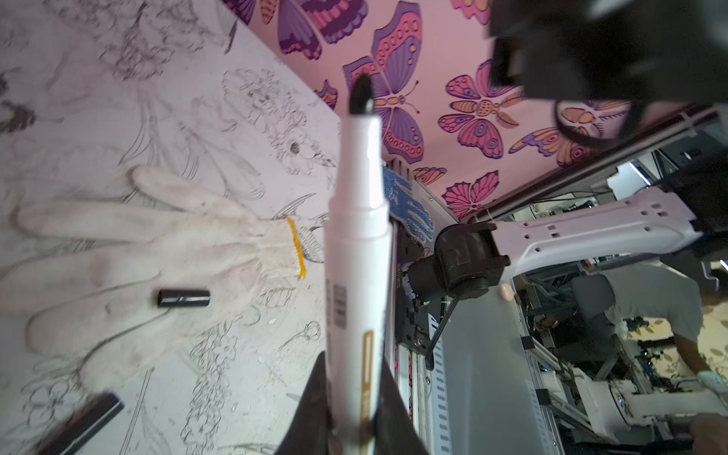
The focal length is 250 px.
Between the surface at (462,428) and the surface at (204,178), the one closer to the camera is the surface at (204,178).
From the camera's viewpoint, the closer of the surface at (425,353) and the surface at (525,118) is the surface at (425,353).
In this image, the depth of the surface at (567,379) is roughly 79.4 cm.
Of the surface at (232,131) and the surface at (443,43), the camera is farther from the surface at (443,43).
